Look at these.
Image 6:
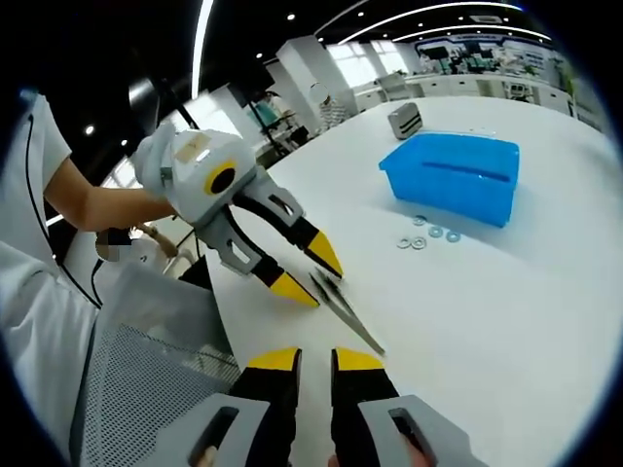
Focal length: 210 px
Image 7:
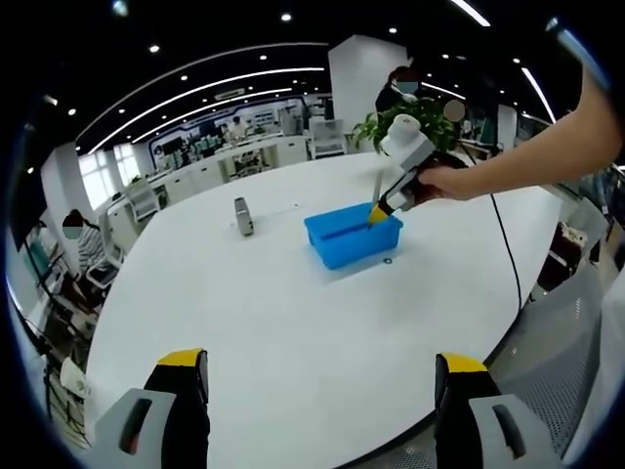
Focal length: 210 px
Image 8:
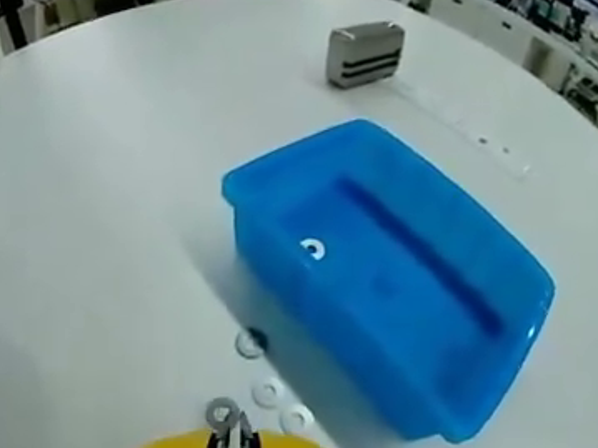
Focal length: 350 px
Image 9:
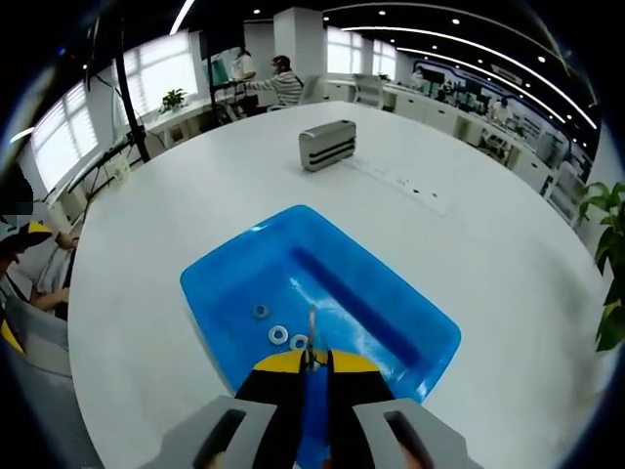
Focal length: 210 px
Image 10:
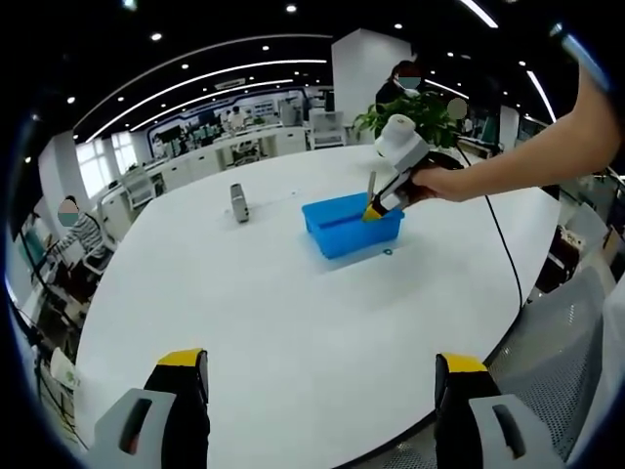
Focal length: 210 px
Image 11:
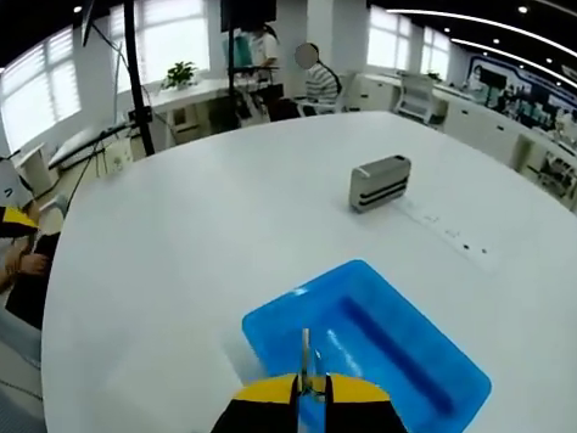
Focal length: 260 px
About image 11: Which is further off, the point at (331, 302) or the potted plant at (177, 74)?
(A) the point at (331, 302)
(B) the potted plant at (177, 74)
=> B
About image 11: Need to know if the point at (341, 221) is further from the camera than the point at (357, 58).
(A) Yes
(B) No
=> B
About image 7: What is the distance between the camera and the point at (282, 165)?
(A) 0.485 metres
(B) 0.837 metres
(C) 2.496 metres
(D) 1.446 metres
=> C
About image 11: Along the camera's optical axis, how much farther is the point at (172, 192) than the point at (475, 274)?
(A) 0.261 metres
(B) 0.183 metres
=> B
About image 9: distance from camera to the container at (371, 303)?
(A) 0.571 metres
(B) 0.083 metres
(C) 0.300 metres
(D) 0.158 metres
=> D
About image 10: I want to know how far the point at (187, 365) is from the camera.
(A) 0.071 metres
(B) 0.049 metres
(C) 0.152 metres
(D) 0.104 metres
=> A
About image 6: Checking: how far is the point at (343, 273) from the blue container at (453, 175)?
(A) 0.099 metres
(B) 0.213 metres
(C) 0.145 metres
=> C
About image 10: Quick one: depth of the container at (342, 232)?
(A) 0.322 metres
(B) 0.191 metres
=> A
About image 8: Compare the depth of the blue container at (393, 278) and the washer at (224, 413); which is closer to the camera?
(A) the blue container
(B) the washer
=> B
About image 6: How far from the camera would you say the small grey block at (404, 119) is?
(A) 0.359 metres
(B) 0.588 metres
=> A
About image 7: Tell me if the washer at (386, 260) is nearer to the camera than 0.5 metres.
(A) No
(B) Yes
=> B
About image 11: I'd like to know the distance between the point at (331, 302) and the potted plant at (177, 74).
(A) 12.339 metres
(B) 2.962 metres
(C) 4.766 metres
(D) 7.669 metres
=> B
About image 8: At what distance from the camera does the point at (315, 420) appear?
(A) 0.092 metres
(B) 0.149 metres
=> B
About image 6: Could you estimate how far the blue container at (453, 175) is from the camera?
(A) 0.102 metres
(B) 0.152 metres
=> B
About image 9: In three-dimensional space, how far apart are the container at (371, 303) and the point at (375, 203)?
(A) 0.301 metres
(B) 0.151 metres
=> B
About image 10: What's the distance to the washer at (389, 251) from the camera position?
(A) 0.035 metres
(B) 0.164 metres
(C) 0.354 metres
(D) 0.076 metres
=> C
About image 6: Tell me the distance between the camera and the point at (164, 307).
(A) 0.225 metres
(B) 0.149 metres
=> A
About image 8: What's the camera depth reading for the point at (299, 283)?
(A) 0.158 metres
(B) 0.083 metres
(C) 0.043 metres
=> A
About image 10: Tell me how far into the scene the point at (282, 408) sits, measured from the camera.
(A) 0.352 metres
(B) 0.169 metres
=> B
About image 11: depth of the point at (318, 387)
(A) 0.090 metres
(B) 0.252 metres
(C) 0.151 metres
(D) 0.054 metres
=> A
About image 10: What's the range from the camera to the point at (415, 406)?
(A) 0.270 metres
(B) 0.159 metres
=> B
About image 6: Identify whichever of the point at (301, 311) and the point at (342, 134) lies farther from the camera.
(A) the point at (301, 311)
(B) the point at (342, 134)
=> B
